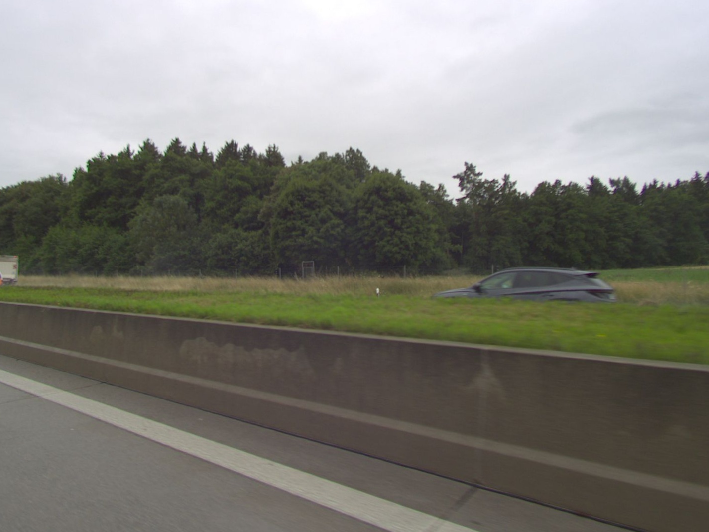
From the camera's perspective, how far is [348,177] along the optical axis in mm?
59913

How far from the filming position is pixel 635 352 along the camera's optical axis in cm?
333

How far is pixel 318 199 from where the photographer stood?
42475 mm

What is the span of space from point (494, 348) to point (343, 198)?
133 feet

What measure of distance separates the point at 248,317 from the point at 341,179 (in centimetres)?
5341

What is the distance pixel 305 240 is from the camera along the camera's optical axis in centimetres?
4052

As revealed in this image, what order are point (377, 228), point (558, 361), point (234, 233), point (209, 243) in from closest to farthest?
1. point (558, 361)
2. point (377, 228)
3. point (209, 243)
4. point (234, 233)

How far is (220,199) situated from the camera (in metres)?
65.9

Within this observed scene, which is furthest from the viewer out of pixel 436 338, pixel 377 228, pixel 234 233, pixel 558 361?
pixel 234 233

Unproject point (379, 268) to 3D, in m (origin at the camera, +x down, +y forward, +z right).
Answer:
(0.17, 42.28, 2.02)

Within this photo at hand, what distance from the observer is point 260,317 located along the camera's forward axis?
18.9 ft

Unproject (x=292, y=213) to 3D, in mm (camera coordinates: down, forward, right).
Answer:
(-4290, 41573, -5252)

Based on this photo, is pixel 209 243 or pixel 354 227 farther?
pixel 209 243

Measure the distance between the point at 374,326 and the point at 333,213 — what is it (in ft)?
125

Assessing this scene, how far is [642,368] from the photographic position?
309 cm

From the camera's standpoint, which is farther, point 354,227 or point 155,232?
point 155,232

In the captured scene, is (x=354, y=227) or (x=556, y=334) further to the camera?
(x=354, y=227)

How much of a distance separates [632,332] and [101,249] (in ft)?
256

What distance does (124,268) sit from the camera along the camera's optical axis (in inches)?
2593

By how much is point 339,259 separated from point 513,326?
37319mm

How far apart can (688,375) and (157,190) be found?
264ft

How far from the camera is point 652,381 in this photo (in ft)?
9.85

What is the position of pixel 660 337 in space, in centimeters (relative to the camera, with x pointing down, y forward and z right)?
(51, 385, 222)
